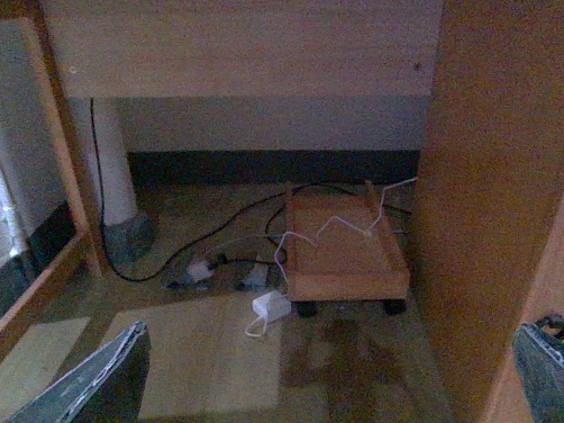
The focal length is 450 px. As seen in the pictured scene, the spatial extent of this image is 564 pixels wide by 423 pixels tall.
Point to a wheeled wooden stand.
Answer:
(342, 250)

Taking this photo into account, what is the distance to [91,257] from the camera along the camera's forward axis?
3.563 feet

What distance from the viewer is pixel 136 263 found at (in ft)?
3.710

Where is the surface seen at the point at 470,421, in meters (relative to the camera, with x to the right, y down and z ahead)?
(0.282, 0.315, 0.643)

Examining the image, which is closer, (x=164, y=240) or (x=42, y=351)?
(x=42, y=351)

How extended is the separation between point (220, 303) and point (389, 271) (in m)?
0.378

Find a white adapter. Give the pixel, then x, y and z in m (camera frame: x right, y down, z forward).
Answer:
[270, 308], at (-0.024, 0.202, 0.919)

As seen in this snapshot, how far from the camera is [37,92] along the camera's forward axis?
38.06 inches

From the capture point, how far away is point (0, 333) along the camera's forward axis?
807mm

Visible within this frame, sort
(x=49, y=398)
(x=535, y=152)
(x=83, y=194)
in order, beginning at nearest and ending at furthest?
(x=49, y=398), (x=535, y=152), (x=83, y=194)

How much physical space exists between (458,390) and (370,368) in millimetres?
160

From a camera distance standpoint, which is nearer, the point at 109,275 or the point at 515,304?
the point at 515,304

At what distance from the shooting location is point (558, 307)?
19.18 inches

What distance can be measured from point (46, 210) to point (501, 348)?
3.129 feet

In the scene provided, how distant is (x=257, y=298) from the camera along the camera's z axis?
94.3 cm

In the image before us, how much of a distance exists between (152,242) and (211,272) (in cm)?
25.3

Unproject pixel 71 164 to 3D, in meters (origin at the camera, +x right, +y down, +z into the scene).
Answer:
(-0.463, -0.101, 0.996)

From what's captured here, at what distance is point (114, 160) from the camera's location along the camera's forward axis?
42.03 inches

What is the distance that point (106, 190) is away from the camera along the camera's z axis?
1079 mm
